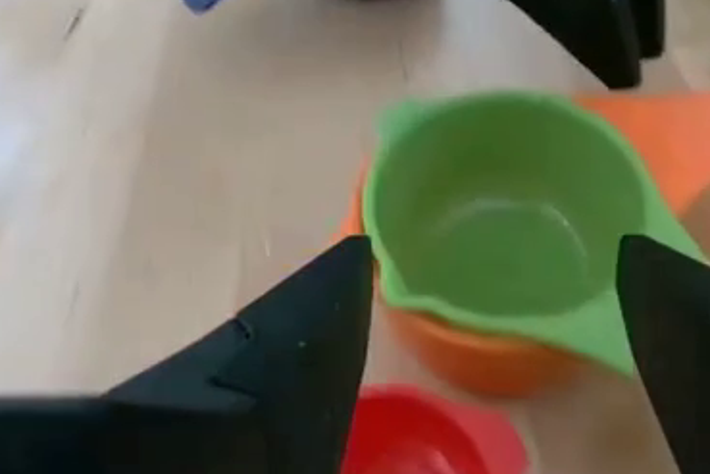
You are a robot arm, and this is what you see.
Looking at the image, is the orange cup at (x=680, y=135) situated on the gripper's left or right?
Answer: right
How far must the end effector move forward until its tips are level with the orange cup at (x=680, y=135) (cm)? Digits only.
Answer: 9
